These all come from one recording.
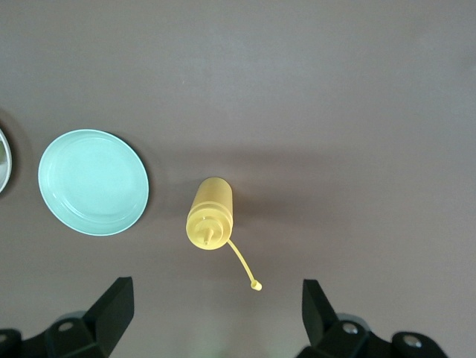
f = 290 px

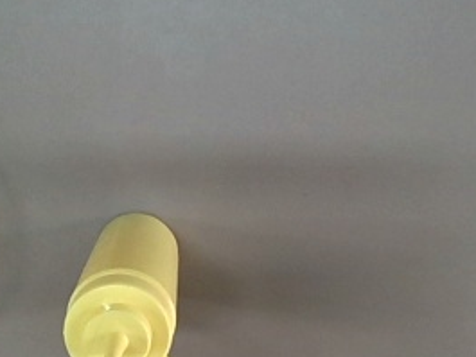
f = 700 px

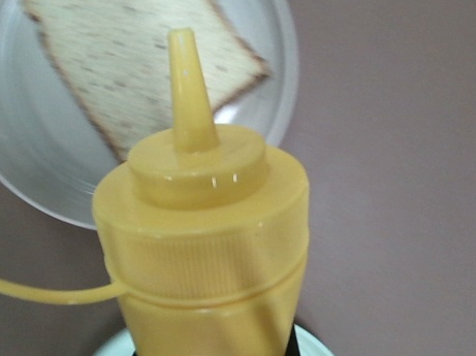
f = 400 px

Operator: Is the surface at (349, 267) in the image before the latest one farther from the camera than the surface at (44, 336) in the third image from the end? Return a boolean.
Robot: true
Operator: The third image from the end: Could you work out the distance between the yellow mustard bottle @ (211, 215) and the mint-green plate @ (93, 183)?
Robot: 0.283 meters
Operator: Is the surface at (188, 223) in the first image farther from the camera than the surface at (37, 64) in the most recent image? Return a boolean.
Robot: true
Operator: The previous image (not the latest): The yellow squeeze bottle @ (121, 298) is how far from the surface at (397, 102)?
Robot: 0.267 meters
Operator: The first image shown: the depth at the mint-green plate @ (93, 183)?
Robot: 0.534 meters
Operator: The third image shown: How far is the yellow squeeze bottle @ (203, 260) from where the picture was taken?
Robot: 0.098 meters
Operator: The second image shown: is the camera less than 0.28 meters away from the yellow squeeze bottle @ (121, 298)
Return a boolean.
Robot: false
